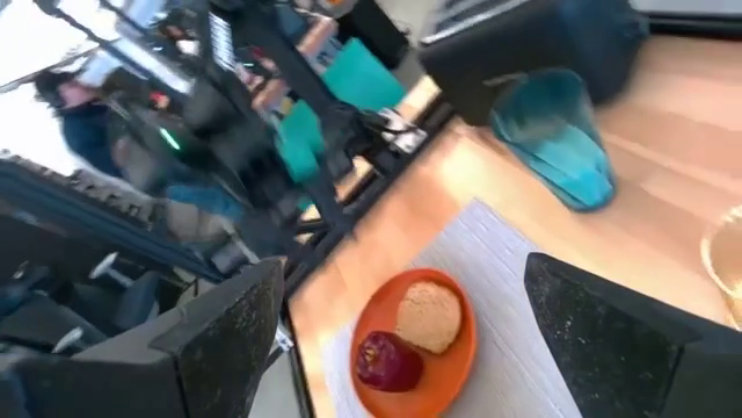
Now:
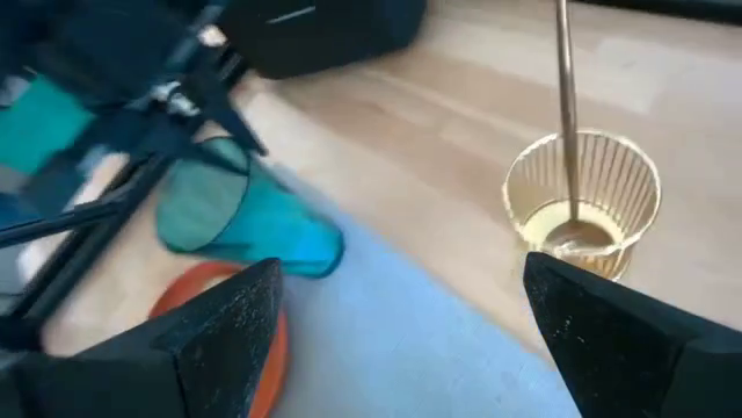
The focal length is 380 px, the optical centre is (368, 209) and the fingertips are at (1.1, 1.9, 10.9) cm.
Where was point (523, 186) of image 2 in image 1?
[732, 248]
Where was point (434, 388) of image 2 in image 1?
out of view
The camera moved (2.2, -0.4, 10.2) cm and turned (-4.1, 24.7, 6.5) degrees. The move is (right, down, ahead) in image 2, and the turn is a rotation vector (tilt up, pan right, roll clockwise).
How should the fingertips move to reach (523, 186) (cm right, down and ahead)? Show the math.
In image 1: (732, 248)
Lens distortion: small, but the parallax is too slight for a reliable depth
Depth ≈ 25.8 cm
Right of the camera = (x - centre x) * depth / focal length = (523 - 368) * 25.8 / 380 = 10.5 cm
Down from the camera = (y - centre y) * depth / focal length = (186 - 209) * 25.8 / 380 = -1.6 cm
Offset = (right, down, depth) - fingertips = (10.5, -1.6, 25.8) - (1.1, 1.9, 10.9) = (9.4, -3.5, 14.9) cm
If I closed now, would that point be between the fingertips? no
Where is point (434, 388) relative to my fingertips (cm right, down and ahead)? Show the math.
In image 1: out of view, so can't triangulate
Depth ≈ 30.2 cm
Right of the camera = (x - centre x) * depth / focal length = (434 - 368) * 30.2 / 380 = 5.2 cm
Down from the camera = (y - centre y) * depth / focal length = (388 - 209) * 30.2 / 380 = 14.2 cm
Offset = (right, down, depth) - fingertips = (5.2, 14.2, 30.2) - (1.1, 1.9, 10.9) = (4.1, 12.3, 19.3) cm
If I closed now, would that point be between the fingertips? no
